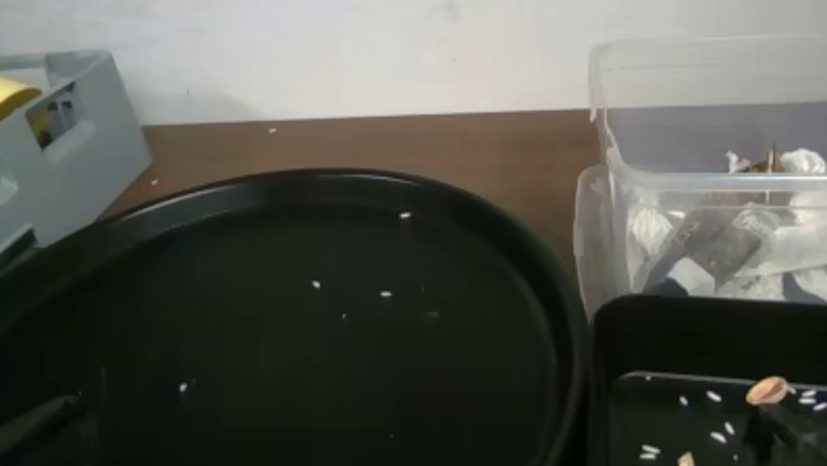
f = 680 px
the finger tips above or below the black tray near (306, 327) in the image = below
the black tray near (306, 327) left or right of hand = left
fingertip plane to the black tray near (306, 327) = 10 inches
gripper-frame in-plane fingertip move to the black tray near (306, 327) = 2 inches to the left, 6 inches down
